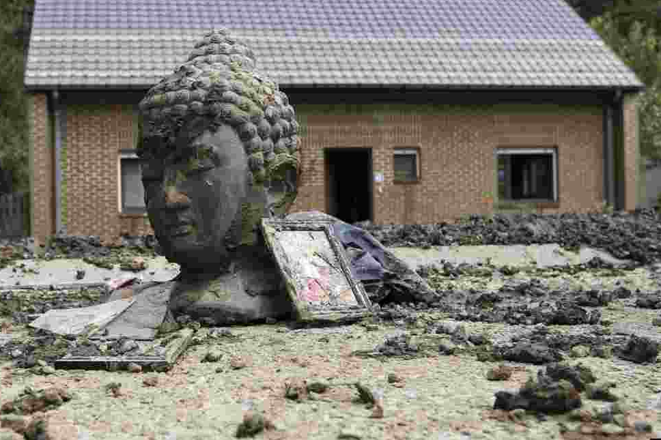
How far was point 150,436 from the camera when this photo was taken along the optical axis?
3281 millimetres

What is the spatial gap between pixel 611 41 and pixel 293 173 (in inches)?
978

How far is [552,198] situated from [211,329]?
1569 centimetres

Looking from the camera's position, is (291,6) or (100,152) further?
(291,6)

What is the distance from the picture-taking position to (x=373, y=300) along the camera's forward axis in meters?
6.95

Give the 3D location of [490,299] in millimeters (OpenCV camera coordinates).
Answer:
(1430, 707, 7294)

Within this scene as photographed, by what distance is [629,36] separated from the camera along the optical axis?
2882cm

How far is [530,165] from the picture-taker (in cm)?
2072

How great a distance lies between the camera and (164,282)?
271 inches

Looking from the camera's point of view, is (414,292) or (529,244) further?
(529,244)

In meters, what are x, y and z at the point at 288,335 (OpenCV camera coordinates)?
(-0.29, 0.80, 5.60)

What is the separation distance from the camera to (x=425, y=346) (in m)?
4.99

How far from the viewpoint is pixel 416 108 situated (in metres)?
19.3

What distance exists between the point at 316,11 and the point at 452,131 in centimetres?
480

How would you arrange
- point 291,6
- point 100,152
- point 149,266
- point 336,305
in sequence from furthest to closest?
point 291,6, point 100,152, point 149,266, point 336,305

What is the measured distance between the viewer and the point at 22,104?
25845mm

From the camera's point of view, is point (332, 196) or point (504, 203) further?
point (332, 196)

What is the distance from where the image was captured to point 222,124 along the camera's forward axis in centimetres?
616

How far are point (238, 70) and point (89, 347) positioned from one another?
2.63 m

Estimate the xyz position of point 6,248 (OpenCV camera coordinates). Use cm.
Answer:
(-500, 44, 1258)

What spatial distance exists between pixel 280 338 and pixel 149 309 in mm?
1189

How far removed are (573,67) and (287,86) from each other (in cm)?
720

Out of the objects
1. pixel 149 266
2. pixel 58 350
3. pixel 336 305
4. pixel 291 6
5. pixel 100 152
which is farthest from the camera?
pixel 291 6
